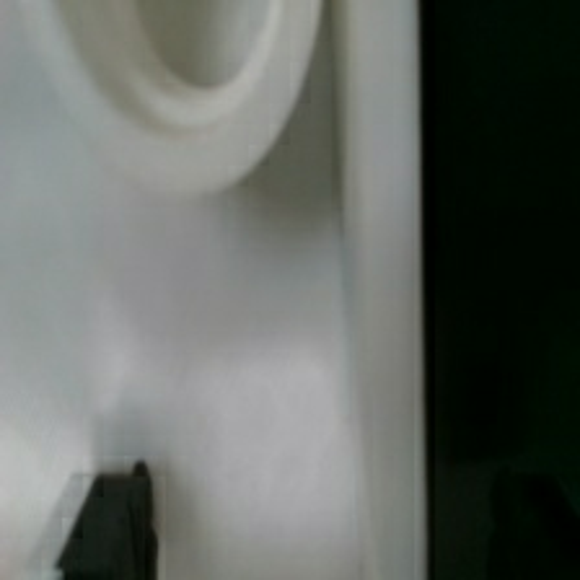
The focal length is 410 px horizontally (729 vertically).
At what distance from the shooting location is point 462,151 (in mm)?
74

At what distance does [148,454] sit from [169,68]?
0.049m

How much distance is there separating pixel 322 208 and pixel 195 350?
3.3 cm

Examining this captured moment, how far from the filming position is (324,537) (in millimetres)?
100

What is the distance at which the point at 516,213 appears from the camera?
7.6 centimetres

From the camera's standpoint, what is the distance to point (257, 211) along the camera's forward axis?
0.085 metres

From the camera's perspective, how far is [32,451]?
9.4 centimetres

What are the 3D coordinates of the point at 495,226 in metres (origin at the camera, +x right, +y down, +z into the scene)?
(0.037, -0.006, 0.076)

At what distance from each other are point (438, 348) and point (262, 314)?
3.7cm

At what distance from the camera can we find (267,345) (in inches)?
3.57

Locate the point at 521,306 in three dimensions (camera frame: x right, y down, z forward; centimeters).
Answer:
(4.4, 0.2, 7.9)

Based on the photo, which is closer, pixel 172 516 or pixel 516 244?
pixel 516 244

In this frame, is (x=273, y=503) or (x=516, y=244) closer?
(x=516, y=244)

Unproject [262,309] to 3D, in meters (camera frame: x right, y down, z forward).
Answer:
(-0.007, 0.003, 0.089)

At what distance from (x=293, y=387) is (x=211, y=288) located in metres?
0.022

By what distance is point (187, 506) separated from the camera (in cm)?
9.8

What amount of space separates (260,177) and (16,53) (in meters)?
0.048

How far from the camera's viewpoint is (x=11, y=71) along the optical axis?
79 mm

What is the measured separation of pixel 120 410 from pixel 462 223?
0.076m

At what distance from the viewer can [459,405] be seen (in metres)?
0.083
